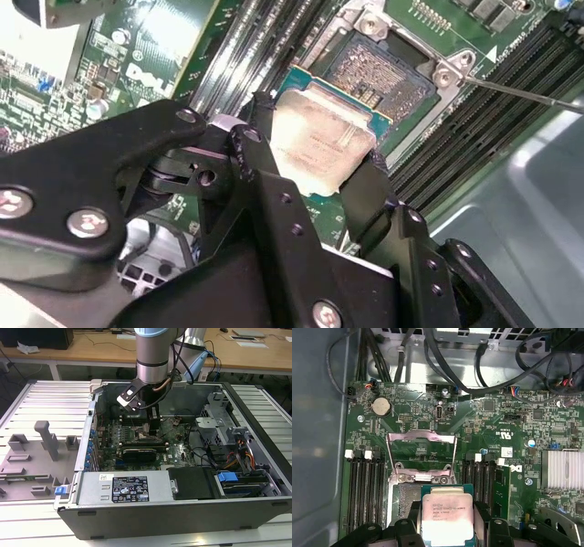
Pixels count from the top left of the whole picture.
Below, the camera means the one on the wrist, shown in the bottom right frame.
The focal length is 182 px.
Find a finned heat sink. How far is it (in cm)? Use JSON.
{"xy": [563, 470], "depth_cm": 19.7}
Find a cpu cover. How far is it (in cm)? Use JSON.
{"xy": [420, 452], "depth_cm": 20.5}
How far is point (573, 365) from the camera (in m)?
0.21
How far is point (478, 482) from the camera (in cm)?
20.2
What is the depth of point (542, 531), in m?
0.10
